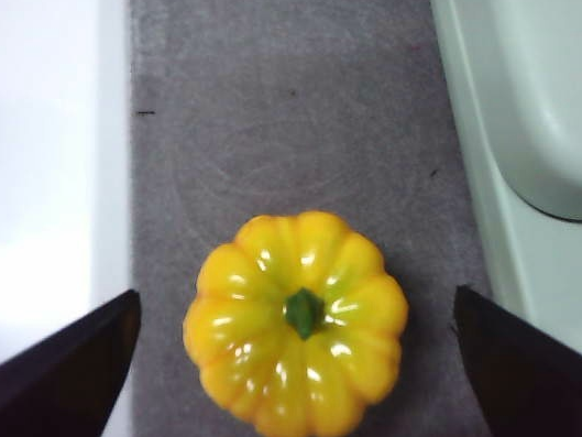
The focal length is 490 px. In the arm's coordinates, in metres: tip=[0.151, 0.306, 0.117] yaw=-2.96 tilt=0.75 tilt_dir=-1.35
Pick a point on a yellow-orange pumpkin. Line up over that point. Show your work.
Yellow-orange pumpkin: pixel (296, 325)
Going straight down, the gripper lands at: (302, 322)
Gap right in the image ≈ -0.002 m
Gap up in the image ≈ -0.001 m
Image right, in the arm's axes = (cos(yaw), sin(yaw)) = (cos(-2.96), sin(-2.96)) = (-0.984, -0.181)
Image up, in the arm's axes = (-sin(yaw), cos(yaw)) = (0.181, -0.984)
Move = gap right * image right + gap up * image up = -0.002 * (-0.984, -0.181) + (-0.001) * (0.181, -0.984) = (0.002, 0.001) m
Goal = tip + move = (0.151, 0.306) + (0.002, 0.001) = (0.153, 0.307) m
Distance to move = sqrt(0.002^2 + 0.001^2) = 0.002 m
Lined up to begin with (within 0.02 m)? 0.002 < 0.02, so yes
